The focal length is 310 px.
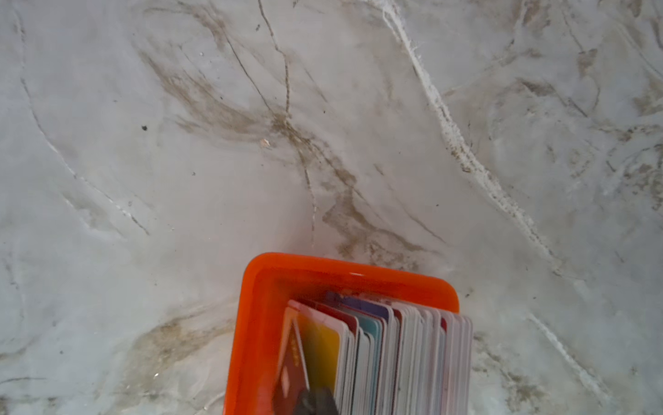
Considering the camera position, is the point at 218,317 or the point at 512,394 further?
the point at 512,394

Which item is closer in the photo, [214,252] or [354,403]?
[354,403]

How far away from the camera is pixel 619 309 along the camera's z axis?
197 millimetres

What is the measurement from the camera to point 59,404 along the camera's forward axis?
138 mm

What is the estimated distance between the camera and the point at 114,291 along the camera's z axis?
0.15 m

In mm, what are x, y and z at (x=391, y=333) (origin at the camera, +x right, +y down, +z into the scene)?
(22, 44, 115)

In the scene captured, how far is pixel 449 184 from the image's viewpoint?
0.626 feet

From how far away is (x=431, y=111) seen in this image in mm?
196

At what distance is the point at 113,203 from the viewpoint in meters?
0.16

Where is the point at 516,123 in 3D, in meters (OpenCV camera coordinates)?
(0.116, -0.049, 0.205)

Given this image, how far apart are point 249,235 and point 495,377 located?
0.523ft

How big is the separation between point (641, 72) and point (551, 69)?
68 millimetres

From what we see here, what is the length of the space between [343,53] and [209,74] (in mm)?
80

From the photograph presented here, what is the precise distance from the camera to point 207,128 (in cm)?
17.1

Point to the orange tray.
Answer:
(256, 338)

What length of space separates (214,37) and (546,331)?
0.25m

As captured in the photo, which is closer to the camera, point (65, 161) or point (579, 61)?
point (65, 161)

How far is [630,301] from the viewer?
0.20 meters

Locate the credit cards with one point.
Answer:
[400,375]
